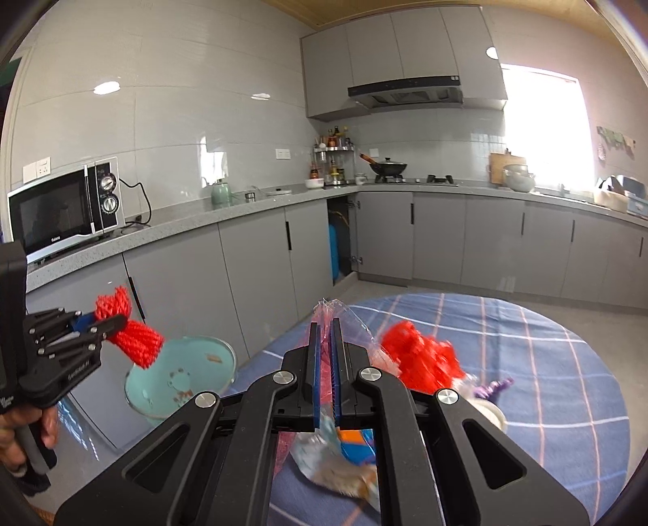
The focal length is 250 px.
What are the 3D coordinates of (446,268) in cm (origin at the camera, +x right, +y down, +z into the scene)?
(92.4, 2.4, 166.6)

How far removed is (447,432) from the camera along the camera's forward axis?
0.167 feet

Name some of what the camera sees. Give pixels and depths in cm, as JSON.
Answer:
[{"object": "glossy teal ceramic bowl", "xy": [182, 376], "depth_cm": 44.4}]

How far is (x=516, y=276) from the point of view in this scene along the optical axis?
136.4 centimetres

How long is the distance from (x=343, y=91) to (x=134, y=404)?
238.7 cm

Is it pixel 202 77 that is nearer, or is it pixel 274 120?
pixel 202 77

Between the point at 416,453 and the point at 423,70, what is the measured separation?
221.7 cm

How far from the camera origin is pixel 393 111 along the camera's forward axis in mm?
1958

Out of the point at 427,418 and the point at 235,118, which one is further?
the point at 235,118

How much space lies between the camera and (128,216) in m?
1.020

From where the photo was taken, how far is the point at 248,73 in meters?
1.439

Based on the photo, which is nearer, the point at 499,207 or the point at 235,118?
the point at 499,207

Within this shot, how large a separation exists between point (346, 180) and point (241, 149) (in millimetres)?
1183

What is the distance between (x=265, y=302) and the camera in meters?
1.183

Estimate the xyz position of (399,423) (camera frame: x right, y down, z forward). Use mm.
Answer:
(21, 42, 55)

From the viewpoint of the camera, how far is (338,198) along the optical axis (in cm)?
197.6

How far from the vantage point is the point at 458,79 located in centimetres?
118.8

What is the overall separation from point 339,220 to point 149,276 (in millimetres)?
1576
